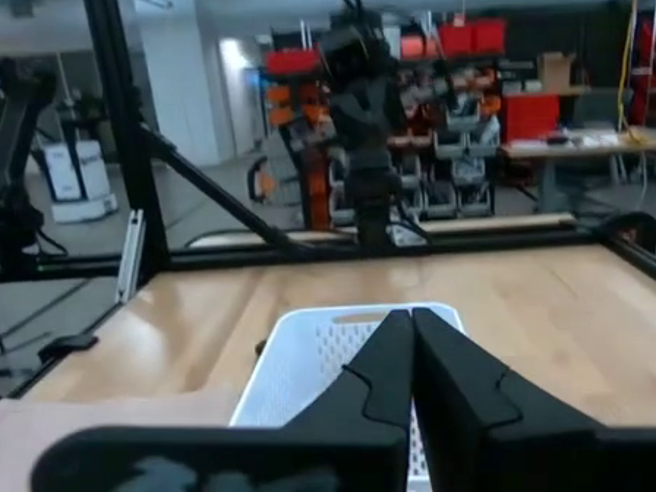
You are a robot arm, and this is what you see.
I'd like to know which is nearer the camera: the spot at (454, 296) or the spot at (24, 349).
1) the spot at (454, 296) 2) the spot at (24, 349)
1)
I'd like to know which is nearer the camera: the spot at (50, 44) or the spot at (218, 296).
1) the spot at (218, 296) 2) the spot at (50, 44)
1)
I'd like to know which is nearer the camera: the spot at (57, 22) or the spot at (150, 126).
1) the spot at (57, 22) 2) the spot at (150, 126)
2)
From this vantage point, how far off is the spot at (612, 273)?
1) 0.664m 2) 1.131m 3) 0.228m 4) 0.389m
1)
